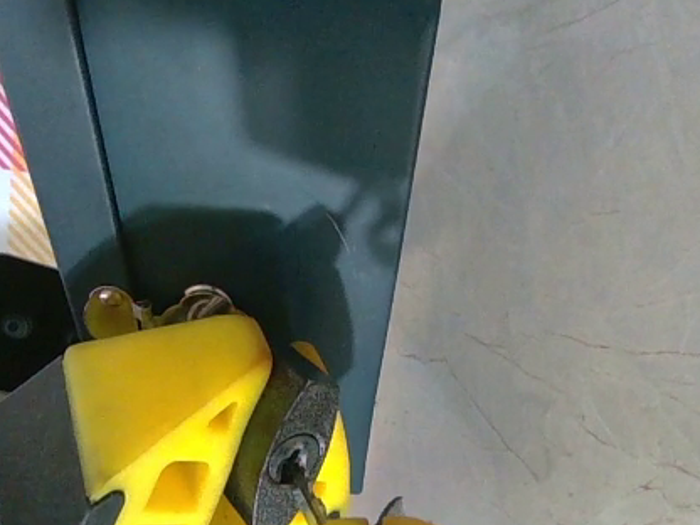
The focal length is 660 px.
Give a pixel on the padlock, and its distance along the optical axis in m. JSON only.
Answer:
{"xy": [291, 436], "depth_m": 0.117}

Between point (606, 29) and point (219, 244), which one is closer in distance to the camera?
point (219, 244)

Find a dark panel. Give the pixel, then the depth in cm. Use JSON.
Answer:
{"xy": [258, 103], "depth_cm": 11.5}

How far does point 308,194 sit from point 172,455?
53 mm

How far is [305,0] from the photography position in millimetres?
106

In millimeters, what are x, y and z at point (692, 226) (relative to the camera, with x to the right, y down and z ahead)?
(78, -8, 148)

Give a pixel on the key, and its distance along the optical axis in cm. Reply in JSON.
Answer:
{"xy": [308, 493], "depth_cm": 12.2}

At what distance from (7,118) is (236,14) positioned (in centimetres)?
53.4

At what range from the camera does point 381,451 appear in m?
0.271

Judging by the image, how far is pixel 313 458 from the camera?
0.122 meters

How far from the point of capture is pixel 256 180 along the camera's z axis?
4.87 inches

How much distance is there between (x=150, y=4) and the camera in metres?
0.103

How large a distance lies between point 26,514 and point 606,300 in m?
0.140

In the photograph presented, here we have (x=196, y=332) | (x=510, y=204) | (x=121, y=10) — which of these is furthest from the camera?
(x=510, y=204)

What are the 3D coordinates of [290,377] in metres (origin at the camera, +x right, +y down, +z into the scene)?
(-0.011, 0.021, 0.120)

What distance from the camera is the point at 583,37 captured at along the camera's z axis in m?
0.186

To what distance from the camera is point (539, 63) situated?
20.3 cm

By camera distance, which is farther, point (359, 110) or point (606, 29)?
point (606, 29)

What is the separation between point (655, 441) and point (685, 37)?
0.095 meters

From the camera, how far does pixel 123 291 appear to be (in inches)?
5.38
